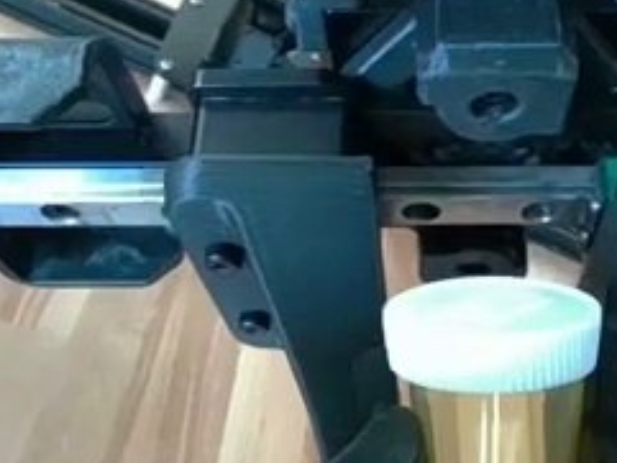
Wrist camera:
**Question:** Hey, which is nearer the camera, pixel x=121, y=203 or pixel x=436, y=313? Tell me briefly.
**Answer:** Pixel x=436, y=313.

**Question:** Depth of pixel x=531, y=390 from the viewer (cm)? Tell me briefly.
**Answer:** Approximately 9.3 centimetres.

**Question:** Find how much deeper pixel x=254, y=384 is than pixel x=247, y=267 in this image. In cm, please. Tell me briefly.
**Answer:** 31.7 centimetres behind.

**Question:** Say which is nearer to the lens: pixel x=523, y=264 or pixel x=213, y=47. Tell me briefly.
**Answer:** Looks like pixel x=523, y=264.

**Question:** Estimate the true distance between pixel x=254, y=384 and pixel x=247, y=267. In cm, please. Tell me briefly.
**Answer:** Roughly 32.8 centimetres.

**Question:** How far from pixel x=523, y=264 is pixel x=436, y=313 (cm)? Tell me briefly.
**Answer:** Straight line: 5.0 centimetres.

